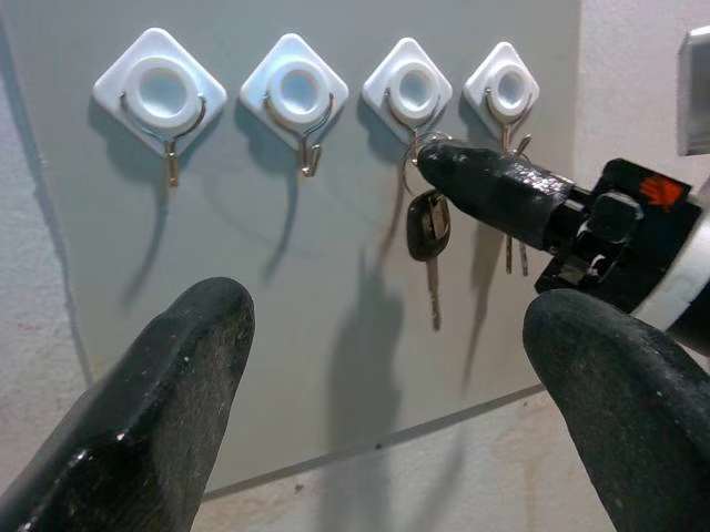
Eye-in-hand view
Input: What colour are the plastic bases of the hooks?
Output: The plastic bases of the hooks are white.
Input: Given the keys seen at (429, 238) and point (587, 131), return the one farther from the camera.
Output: point (587, 131)
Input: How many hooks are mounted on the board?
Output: There are four hooks on the board.
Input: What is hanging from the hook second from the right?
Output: A key with a dark fob is hanging from it on a ring.
